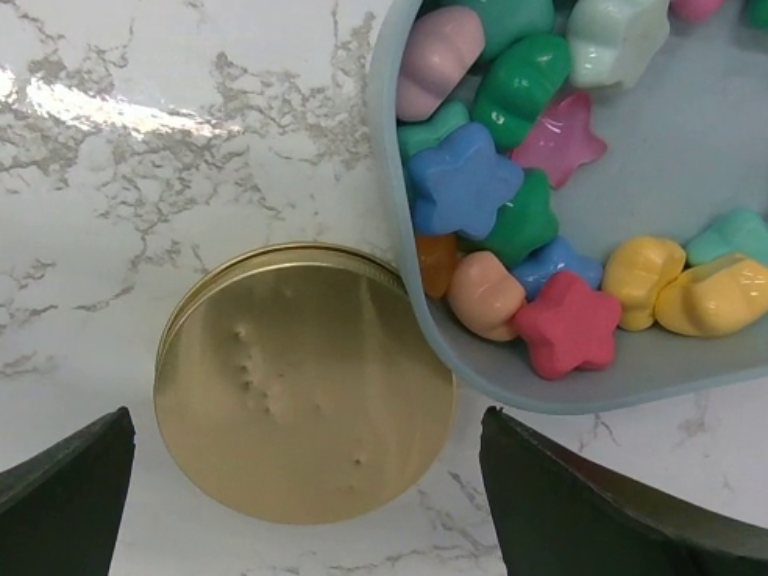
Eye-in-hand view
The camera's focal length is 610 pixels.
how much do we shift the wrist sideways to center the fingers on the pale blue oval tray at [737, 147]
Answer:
right by 4.2 inches
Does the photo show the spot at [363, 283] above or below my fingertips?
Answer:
above
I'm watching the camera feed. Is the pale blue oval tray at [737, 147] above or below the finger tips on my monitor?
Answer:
above
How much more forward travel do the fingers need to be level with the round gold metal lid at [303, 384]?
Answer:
0.6 inches
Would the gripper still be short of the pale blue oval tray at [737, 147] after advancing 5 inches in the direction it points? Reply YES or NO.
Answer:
NO
